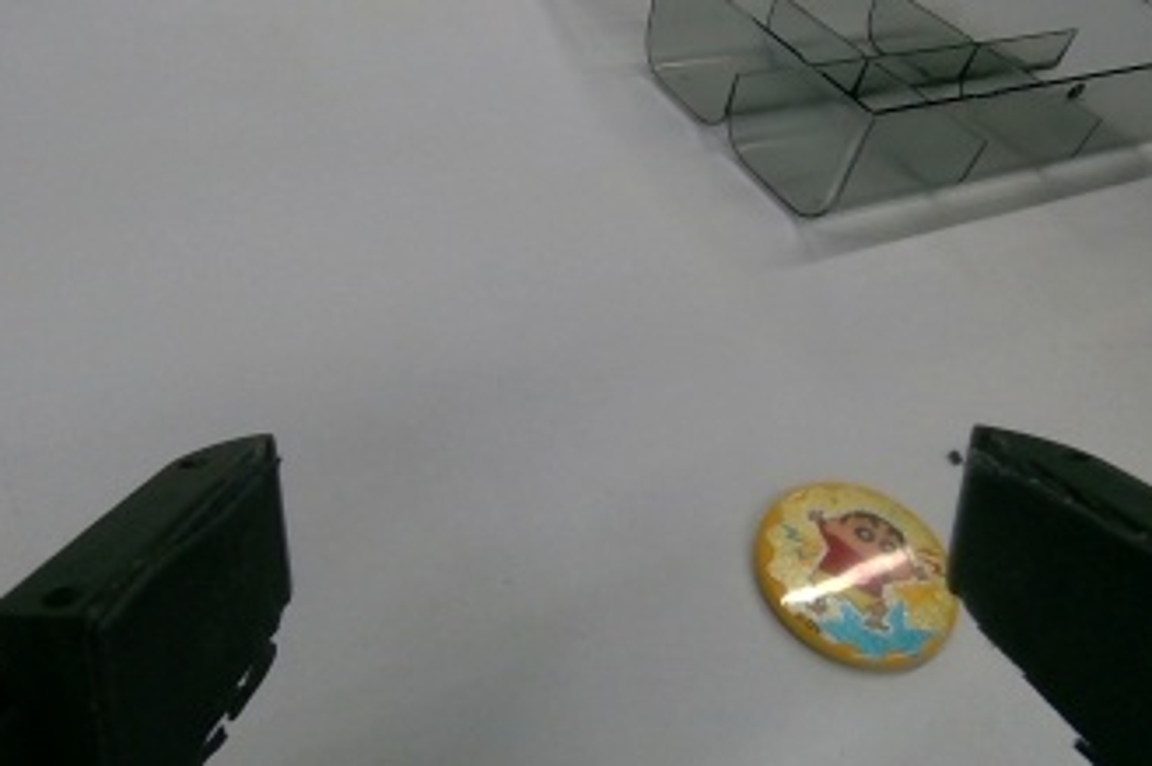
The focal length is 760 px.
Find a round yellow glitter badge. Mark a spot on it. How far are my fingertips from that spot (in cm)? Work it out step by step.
Where the fingertips would meet: at (604, 470), depth ≈ 11.4 cm
Round yellow glitter badge: at (852, 557), depth ≈ 16.9 cm
Forward = object depth - fingertip depth = 16.9 - 11.4 = 5.5 cm
Right of the fingertips ≈ 6.0 cm
Down from the fingertips ≈ 2.3 cm
Total distance = √(forward² + right² + down²) = √(5.5² + 6.0² + 2.3²) = 8.5 cm
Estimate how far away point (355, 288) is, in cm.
21.5
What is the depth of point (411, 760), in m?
0.138
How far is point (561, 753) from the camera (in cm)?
14.1
